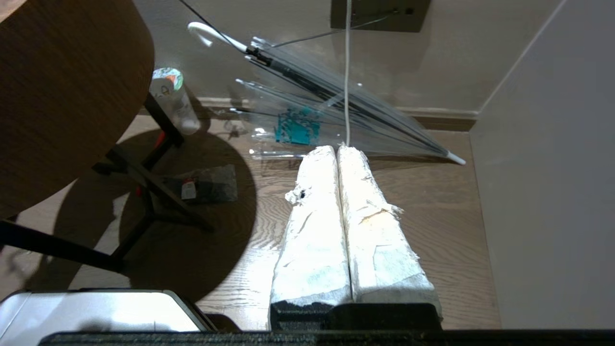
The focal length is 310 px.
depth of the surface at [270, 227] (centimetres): 75.5
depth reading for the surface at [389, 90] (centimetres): 76.0
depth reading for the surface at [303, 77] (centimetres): 62.6
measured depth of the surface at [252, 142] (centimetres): 85.2
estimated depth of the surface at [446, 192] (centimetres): 77.7
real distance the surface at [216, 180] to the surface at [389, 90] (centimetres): 49.6
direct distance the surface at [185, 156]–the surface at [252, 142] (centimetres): 18.6
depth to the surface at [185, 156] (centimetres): 84.2
